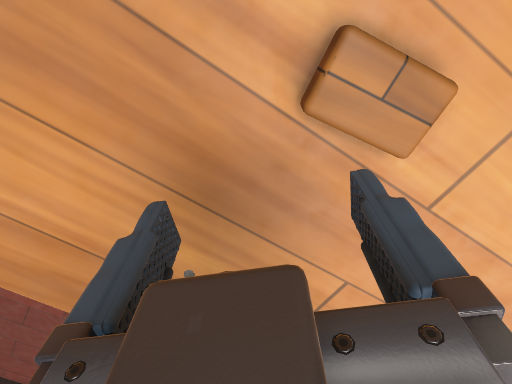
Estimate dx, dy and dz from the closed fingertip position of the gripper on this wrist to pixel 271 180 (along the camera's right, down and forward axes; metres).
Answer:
(0.011, -0.019, 0.097)

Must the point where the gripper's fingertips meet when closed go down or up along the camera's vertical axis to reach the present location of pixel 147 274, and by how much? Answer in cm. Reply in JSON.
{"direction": "down", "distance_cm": 2.6}

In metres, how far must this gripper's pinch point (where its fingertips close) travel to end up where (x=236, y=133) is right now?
0.097

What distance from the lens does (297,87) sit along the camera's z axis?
218 millimetres

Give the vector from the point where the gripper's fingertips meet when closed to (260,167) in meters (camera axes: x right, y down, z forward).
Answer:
(0.002, -0.029, 0.091)

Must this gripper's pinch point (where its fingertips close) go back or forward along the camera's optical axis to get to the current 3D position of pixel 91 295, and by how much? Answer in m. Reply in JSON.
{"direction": "back", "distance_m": 0.056}

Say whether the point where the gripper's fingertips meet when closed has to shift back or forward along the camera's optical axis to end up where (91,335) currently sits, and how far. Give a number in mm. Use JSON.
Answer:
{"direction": "back", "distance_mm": 68}

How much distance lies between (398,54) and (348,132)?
0.056m

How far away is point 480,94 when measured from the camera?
21.9 centimetres

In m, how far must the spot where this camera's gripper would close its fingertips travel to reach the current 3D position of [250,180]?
0.099

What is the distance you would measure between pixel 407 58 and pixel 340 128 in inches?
2.27

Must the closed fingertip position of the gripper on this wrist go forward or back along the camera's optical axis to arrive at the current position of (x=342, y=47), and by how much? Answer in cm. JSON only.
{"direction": "forward", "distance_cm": 2.5}

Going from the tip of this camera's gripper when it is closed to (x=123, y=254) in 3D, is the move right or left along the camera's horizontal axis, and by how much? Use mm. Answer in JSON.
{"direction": "left", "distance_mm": 55}

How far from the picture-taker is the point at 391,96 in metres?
0.196

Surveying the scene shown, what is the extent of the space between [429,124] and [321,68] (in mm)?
85

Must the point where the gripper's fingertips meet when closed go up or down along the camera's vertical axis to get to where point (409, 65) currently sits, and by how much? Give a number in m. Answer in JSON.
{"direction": "up", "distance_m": 0.089}

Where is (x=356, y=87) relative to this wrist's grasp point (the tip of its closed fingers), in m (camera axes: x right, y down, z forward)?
(0.064, -0.077, 0.035)

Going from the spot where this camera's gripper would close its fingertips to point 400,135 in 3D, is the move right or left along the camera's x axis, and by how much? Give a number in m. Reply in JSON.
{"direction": "right", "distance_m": 0.100}

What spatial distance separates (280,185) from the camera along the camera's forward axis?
0.257 m

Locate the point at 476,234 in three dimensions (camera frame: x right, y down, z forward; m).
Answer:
(0.209, 0.040, 0.280)
